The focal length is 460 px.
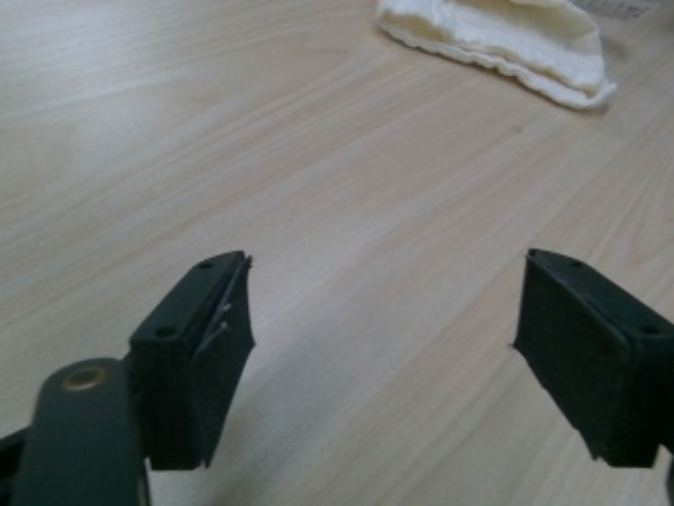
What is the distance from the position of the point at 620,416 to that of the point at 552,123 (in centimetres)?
20.5

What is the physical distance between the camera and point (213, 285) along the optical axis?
82 millimetres

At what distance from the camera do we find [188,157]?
176 mm

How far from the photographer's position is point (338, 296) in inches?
6.16

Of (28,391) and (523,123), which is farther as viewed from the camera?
(523,123)

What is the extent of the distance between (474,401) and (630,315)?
3.25 inches

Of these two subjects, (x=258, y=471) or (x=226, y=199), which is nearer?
(x=258, y=471)

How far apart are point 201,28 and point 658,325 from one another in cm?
22.5

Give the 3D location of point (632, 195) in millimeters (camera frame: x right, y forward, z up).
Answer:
(144, 220, 28)

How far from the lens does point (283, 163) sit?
184 millimetres

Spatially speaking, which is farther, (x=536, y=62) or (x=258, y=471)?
(x=536, y=62)

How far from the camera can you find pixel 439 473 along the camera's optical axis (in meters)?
0.132

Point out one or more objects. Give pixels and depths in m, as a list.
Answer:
- cloth [508,43]: 0.255 m

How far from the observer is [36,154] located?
162 millimetres

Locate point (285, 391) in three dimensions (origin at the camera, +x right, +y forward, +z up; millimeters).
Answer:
(-15, 136, -41)

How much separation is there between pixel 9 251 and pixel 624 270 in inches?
9.00

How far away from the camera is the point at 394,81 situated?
229 millimetres

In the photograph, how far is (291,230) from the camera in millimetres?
167
